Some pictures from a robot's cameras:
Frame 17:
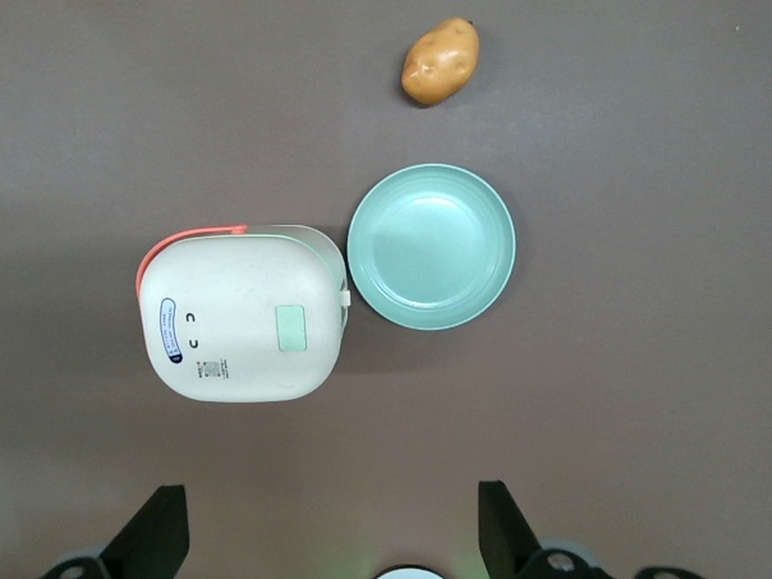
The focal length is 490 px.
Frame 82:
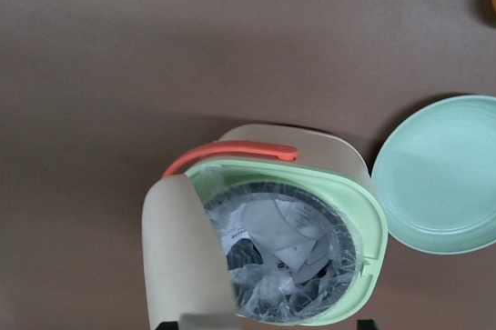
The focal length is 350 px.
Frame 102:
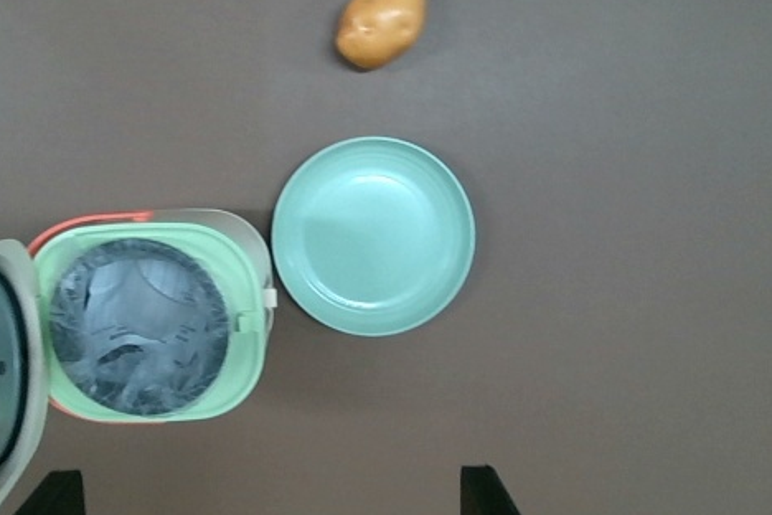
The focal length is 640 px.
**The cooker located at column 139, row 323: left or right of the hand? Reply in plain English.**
Going by the photo, left.

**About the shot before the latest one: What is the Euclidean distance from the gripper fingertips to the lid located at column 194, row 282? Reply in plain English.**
My estimate: 4.1 centimeters.

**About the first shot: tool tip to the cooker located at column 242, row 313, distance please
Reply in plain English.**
It measures 31.8 centimeters.

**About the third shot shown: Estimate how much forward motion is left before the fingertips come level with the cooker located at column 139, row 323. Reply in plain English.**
I'd say 32.1 centimeters.

